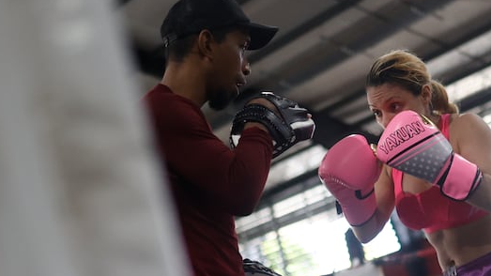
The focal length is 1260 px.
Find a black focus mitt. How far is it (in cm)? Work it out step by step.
Position in the image: (276, 122)
Opposite edges: (234, 116), (315, 127)
Size in the image = √((315 - 234)² + (127 - 116)²) = 82 px
True size ≈ 20.3 cm
Depth = focal length × true size / size in the image = 1260 × 20.3 / 82 = 311.9 cm
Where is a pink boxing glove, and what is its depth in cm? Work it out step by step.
Position in the image: (426, 156)
Opposite edges: (387, 127), (475, 190)
Size in the image = √((475 - 387)² + (190 - 127)²) = 108 px
True size ≈ 27.5 cm
Depth = focal length × true size / size in the image = 1260 × 27.5 / 108 = 320.8 cm
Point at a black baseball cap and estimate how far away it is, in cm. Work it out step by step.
Position in the image: (210, 19)
Opposite edges: (167, 14), (276, 28)
Size in the image = √((276 - 167)² + (28 - 14)²) = 110 px
True size ≈ 26.4 cm
Depth = focal length × true size / size in the image = 1260 × 26.4 / 110 = 302.4 cm
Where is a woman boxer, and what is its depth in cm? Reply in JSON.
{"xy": [473, 263], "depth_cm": 345.1}
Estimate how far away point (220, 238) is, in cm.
300.2
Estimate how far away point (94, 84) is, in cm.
145.2
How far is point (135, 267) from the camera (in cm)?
144.8
